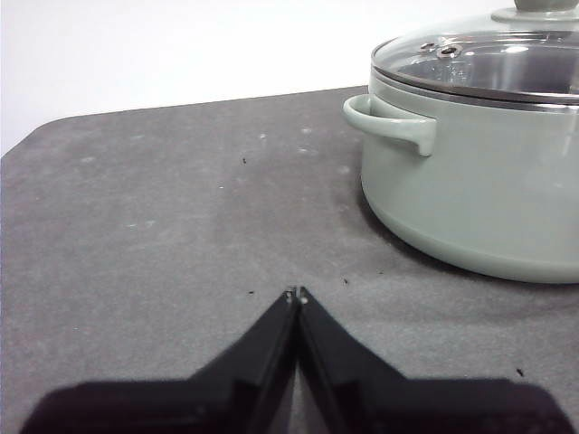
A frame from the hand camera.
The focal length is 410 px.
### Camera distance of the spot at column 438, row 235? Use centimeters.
29.2 cm

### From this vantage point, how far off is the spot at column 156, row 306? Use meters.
0.305 m

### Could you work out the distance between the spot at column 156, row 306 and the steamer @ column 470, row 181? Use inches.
9.2 in

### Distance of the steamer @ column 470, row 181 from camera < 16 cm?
no

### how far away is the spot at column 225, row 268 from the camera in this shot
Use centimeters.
33.8 cm

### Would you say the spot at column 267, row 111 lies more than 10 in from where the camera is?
yes

